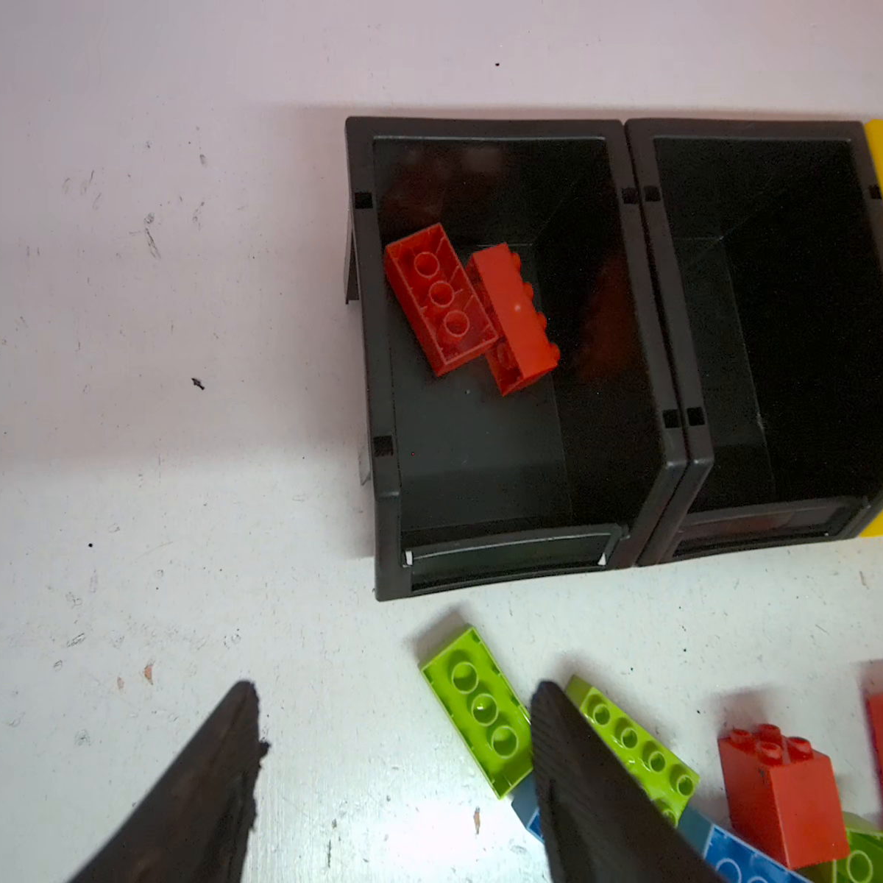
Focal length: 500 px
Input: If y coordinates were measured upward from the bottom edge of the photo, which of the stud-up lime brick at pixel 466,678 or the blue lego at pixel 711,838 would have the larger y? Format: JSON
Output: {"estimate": "the stud-up lime brick"}
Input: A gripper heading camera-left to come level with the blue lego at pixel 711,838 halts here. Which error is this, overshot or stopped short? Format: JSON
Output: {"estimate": "overshot"}
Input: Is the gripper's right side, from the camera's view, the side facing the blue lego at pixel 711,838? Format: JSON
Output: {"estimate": "yes"}
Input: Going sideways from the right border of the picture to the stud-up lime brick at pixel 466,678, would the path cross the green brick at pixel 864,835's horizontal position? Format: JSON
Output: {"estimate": "yes"}
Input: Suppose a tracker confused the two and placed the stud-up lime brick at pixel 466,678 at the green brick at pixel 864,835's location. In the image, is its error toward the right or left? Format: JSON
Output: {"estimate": "right"}
